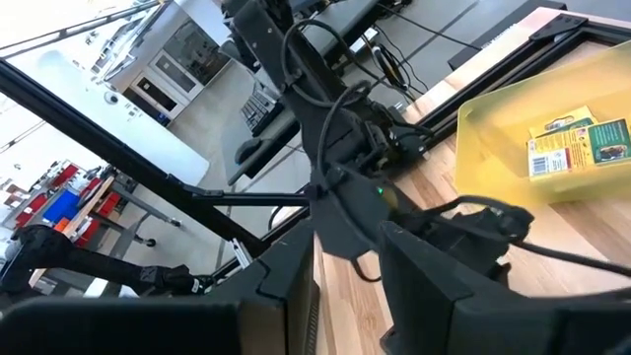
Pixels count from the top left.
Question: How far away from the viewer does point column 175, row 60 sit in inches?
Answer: 187.7 inches, roughly.

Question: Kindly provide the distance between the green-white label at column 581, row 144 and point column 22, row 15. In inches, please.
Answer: I'd say 176.2 inches.

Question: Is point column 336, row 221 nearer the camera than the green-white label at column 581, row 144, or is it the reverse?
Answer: Looks like point column 336, row 221.

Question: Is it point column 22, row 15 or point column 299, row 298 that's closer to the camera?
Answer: Going with point column 299, row 298.

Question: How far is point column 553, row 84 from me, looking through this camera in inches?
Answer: It's about 18.0 inches away.

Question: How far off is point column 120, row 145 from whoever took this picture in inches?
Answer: I'd estimate 21.8 inches.

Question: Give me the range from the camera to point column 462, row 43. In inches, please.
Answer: The depth is 91.8 inches.

